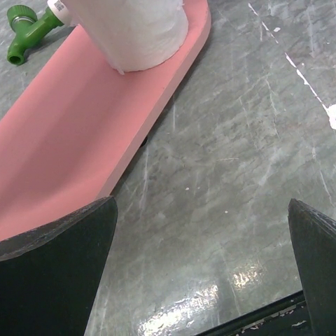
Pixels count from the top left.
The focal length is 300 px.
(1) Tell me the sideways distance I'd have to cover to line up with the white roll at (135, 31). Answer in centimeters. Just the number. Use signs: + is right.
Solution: -6.9
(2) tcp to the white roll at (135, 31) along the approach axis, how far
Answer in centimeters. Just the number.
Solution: 19.8
